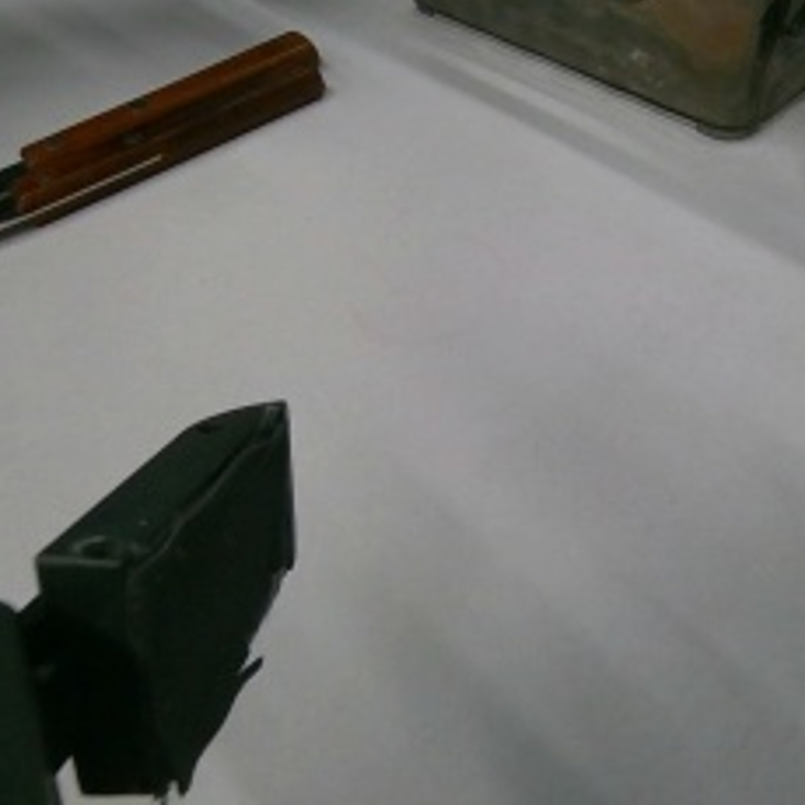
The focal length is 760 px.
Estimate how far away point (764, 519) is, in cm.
14.0
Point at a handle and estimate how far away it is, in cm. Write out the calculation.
Location: (85, 162)
Opposite edges: (19, 191), (318, 61)
Size in the image = √((318 - 19)² + (191 - 61)²) = 326 px
Actual size ≈ 9.8 cm
Depth = focal length × actual size / size in the image = 760 × 9.8 / 326 = 22.8 cm
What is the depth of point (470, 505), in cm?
14.7
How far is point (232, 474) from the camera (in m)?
0.08
